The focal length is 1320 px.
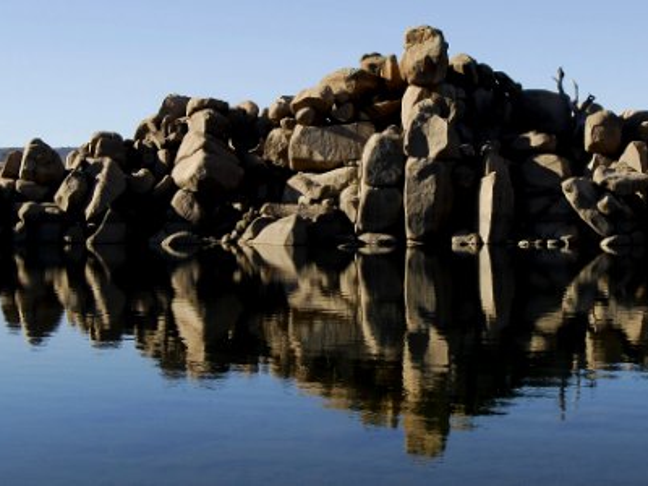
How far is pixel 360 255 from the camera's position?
4933 centimetres

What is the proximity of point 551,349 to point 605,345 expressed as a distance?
999 mm

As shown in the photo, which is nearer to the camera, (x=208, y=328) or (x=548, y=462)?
(x=548, y=462)

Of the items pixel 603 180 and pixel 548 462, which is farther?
pixel 603 180

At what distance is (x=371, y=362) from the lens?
19.7 m

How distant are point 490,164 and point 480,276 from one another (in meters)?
18.1

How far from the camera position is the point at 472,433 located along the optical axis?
14.2 m

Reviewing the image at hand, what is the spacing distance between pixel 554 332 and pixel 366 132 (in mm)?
36395

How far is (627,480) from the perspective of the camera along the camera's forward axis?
12.0 meters

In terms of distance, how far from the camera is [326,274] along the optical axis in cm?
3880

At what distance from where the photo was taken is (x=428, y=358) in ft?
65.6

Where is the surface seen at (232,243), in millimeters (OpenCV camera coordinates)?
(-4031, 36, 58500)

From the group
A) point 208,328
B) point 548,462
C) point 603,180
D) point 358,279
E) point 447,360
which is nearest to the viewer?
point 548,462

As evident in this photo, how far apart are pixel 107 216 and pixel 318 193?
31.5 feet

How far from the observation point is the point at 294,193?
59.9 meters

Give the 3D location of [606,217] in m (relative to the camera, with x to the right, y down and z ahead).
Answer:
(11.70, -1.04, 53.89)

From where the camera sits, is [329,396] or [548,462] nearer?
[548,462]

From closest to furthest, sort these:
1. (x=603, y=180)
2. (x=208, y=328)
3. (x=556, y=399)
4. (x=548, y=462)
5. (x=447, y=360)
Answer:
1. (x=548, y=462)
2. (x=556, y=399)
3. (x=447, y=360)
4. (x=208, y=328)
5. (x=603, y=180)

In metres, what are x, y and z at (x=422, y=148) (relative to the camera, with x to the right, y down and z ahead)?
(4.06, -3.94, 54.47)

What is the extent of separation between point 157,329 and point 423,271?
1625 centimetres

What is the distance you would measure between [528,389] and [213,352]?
20.0 ft

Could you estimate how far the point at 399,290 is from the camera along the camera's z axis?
32.8 meters

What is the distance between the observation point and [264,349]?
21.5 meters
